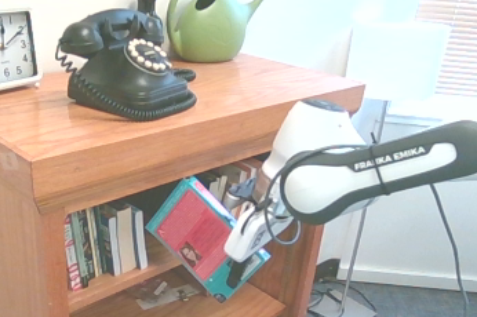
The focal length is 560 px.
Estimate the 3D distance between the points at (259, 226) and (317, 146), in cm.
14.2
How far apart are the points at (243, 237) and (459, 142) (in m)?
0.329
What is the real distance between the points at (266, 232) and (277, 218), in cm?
2.8
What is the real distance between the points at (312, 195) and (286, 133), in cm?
14.7
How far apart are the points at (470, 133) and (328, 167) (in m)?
0.159
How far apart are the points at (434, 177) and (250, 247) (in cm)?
29.0
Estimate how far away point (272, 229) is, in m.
0.895
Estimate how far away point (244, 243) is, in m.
0.844
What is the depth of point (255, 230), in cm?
83.2
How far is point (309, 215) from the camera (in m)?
0.722
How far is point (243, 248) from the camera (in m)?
0.847
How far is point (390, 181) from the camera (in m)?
0.657
